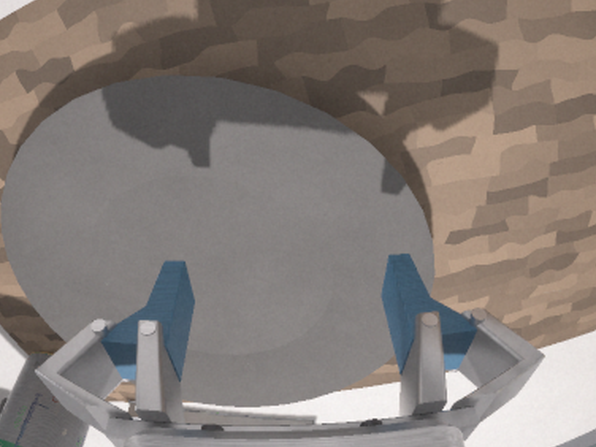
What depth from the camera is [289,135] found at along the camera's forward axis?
0.149 metres

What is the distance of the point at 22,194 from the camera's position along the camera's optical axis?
0.164m

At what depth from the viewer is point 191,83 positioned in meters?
0.133

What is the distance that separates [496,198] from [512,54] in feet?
0.226

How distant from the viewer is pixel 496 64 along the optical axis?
0.468 ft

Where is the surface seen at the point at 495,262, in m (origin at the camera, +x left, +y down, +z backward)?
(-0.105, 0.022, -0.206)

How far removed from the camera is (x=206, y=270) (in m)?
0.203

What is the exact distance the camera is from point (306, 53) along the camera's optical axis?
14.3cm

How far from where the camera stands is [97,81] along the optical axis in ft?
0.485

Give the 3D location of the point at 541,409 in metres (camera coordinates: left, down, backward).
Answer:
(-0.231, 0.181, -0.327)

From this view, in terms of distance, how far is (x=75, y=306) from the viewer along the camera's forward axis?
0.708 feet
